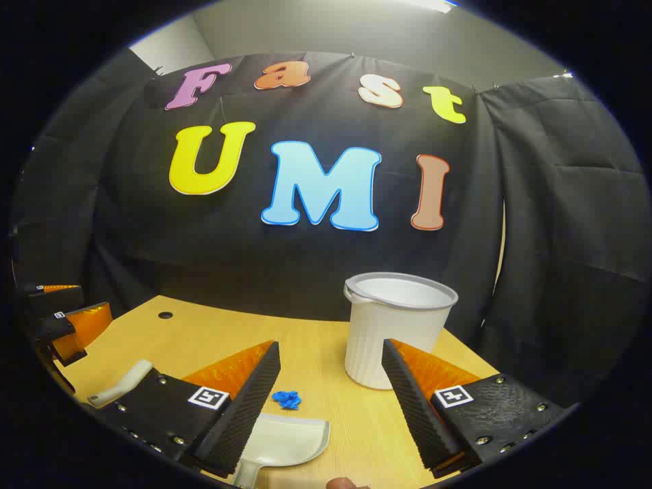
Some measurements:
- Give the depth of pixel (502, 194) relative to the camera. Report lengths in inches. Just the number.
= 30.7
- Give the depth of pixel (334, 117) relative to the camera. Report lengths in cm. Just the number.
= 71.8
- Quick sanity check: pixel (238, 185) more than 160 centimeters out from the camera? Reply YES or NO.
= NO
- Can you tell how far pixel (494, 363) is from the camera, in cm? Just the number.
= 64.5
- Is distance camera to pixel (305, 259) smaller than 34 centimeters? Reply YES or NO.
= NO
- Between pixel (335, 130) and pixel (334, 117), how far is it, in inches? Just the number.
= 2.8
